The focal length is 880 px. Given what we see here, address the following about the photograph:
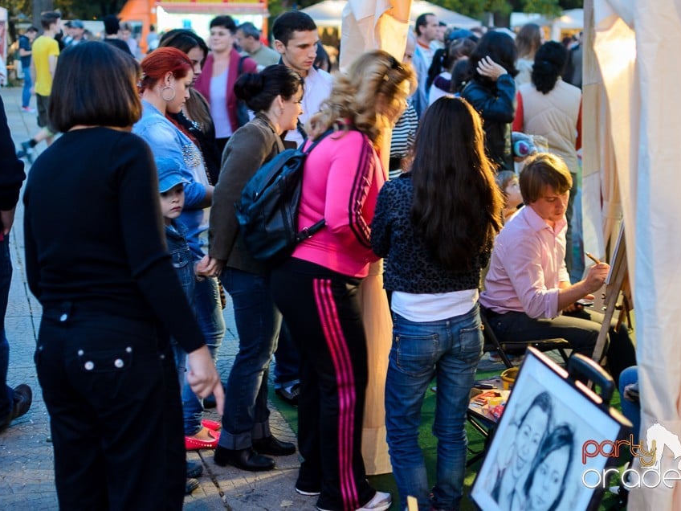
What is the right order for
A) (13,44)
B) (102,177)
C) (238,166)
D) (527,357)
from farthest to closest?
(13,44) > (238,166) > (527,357) > (102,177)

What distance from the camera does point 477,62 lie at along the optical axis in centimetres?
651

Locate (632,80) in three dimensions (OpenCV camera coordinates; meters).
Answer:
(0.92, -0.55, 2.78)

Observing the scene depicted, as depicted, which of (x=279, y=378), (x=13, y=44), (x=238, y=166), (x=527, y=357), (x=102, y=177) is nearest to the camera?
(x=102, y=177)

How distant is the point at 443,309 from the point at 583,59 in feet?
5.87

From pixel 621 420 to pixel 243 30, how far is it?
858 centimetres

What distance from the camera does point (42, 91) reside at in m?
14.2

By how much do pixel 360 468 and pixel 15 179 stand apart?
2084mm

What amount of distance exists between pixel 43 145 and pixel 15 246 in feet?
22.6

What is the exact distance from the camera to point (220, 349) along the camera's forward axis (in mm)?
5973

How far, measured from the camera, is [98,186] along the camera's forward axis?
2514 mm

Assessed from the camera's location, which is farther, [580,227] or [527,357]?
[580,227]

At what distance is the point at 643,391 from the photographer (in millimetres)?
2799

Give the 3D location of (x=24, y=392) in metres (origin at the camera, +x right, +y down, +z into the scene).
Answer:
(-1.69, 0.73, 4.71)

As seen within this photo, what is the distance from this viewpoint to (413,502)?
289 cm

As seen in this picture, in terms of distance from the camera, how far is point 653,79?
264 centimetres

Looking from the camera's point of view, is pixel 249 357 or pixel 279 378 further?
pixel 279 378

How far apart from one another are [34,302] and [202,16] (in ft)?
38.0

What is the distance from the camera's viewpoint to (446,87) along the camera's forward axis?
25.6 feet

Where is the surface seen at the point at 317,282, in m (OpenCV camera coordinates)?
(-0.09, 0.11, 3.50)

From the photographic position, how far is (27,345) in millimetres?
5947

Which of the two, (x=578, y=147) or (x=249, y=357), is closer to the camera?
(x=249, y=357)

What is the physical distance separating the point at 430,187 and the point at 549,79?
4085 millimetres
